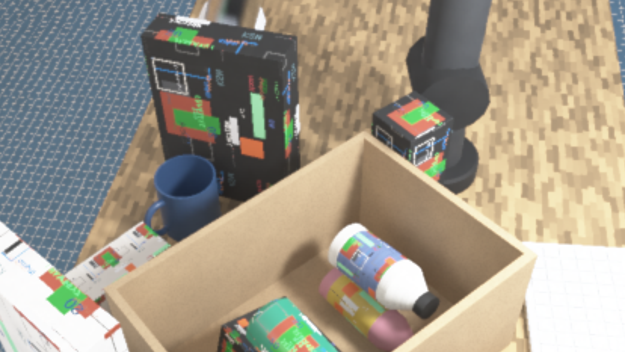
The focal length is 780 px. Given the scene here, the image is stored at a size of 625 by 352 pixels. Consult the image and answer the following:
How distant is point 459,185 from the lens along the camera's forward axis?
1.13 metres

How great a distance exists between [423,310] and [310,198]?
0.19 metres

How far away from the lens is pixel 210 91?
3.308ft

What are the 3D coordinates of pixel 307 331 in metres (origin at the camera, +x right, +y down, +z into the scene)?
(-0.006, 0.158, 0.800)

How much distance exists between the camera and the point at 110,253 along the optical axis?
0.98 m

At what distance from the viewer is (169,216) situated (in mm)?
1056

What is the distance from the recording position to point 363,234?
0.96m

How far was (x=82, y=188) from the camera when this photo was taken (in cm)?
234.5

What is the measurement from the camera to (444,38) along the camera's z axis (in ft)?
3.23

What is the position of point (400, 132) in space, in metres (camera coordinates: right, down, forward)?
(0.102, -0.051, 0.952)

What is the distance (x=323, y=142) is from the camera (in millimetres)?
1232
